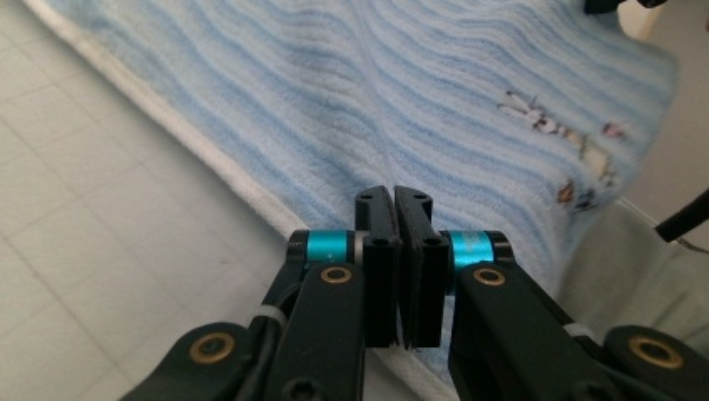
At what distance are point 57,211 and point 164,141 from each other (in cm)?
3.9

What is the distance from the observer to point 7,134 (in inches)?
4.55

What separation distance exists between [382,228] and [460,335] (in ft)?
0.090

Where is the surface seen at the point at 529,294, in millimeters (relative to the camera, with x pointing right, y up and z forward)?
(32, -17, 65)

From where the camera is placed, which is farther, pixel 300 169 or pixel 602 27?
pixel 602 27

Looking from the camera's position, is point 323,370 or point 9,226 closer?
point 323,370

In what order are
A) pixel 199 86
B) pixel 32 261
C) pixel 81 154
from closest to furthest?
pixel 32 261 < pixel 81 154 < pixel 199 86

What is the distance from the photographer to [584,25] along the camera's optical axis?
8.18 inches

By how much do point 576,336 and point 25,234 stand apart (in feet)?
0.448

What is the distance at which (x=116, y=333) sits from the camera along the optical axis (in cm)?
9.4

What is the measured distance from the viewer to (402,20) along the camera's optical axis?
196mm

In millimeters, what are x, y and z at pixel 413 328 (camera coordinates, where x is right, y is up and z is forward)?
(13, -28, 80)

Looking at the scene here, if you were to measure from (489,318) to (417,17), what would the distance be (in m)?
0.182

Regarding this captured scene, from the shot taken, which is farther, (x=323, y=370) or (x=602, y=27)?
(x=602, y=27)

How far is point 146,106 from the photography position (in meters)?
0.132

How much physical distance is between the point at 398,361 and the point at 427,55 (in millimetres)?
149

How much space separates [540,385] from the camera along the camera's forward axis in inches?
1.88

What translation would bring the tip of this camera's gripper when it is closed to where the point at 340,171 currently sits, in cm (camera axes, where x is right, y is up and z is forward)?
(-1.4, 1.7, 0.3)

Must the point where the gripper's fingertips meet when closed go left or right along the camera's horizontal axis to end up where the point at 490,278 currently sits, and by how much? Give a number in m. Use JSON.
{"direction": "right", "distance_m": 0.018}

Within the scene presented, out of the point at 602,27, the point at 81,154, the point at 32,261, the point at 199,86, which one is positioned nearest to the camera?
the point at 32,261

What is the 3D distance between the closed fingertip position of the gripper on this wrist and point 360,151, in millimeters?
26

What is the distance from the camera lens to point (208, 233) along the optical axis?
115 millimetres

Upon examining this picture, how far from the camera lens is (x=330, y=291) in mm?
66

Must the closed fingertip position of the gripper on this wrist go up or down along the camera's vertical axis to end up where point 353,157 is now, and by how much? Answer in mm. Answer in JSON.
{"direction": "up", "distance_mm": 21}

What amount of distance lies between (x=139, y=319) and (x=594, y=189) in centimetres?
17.4

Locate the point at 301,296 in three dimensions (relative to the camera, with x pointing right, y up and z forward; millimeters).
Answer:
(-9, -17, 64)

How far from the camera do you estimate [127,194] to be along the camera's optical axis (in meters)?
0.115
